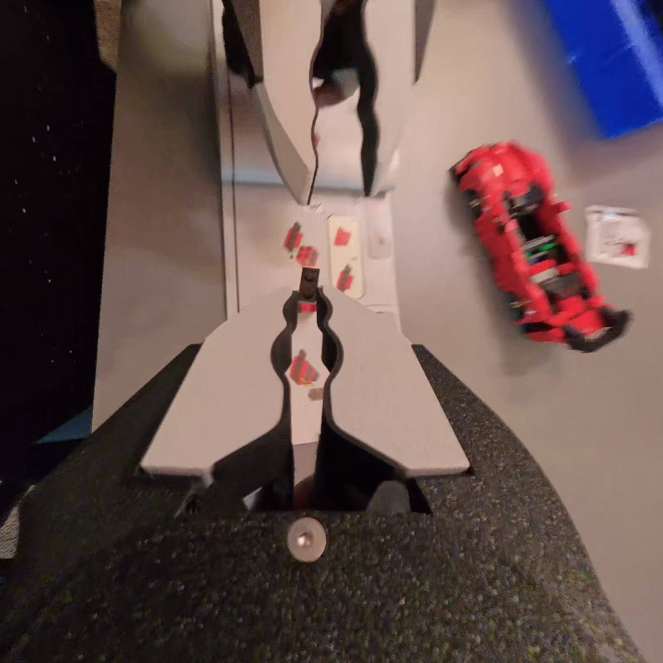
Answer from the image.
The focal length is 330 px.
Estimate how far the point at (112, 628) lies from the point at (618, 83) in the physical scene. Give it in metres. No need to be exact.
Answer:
0.44m
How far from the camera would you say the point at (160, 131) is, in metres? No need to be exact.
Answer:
0.21m
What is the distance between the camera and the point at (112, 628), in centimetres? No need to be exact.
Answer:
4cm
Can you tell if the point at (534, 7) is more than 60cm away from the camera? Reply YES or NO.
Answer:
NO
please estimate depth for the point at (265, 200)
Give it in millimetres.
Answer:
227mm
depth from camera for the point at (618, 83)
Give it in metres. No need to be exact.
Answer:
0.28m
